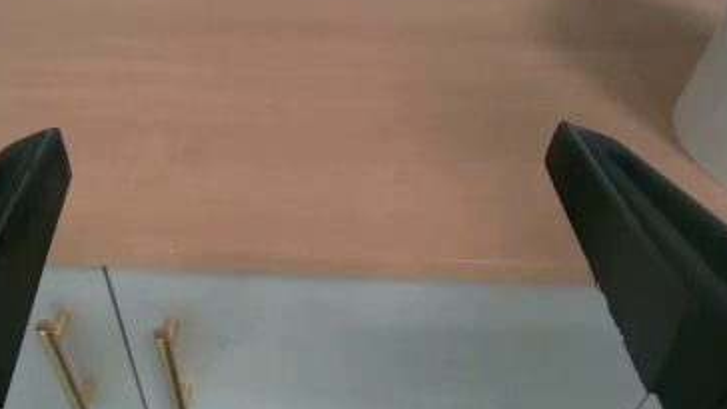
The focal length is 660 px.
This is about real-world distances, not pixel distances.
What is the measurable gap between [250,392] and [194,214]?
0.615 ft

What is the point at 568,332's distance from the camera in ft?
1.523

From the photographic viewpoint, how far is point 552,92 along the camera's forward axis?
0.532 metres

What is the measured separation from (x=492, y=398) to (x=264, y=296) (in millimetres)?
230

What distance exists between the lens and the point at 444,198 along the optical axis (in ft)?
1.416

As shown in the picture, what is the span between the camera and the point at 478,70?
547mm

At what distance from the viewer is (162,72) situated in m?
0.504

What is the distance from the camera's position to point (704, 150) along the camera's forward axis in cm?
46.8

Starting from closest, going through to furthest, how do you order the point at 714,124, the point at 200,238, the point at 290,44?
the point at 200,238 < the point at 714,124 < the point at 290,44

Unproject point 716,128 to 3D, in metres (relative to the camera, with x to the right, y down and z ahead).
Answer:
(0.224, -0.050, 0.454)

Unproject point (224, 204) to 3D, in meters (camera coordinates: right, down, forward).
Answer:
(-0.089, 0.000, 0.406)

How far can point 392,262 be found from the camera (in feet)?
1.277

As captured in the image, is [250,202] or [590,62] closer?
[250,202]

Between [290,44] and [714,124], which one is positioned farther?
[290,44]

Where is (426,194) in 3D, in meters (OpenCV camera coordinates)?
(0.039, -0.007, 0.433)

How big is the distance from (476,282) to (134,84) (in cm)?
29.6

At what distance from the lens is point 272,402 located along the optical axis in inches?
20.91

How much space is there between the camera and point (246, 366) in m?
0.484

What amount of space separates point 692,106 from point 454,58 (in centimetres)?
17.6

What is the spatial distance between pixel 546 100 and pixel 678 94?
0.106m

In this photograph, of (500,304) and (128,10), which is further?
(128,10)

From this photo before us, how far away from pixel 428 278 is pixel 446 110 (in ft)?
0.518

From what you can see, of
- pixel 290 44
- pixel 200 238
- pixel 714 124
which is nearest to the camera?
pixel 200 238
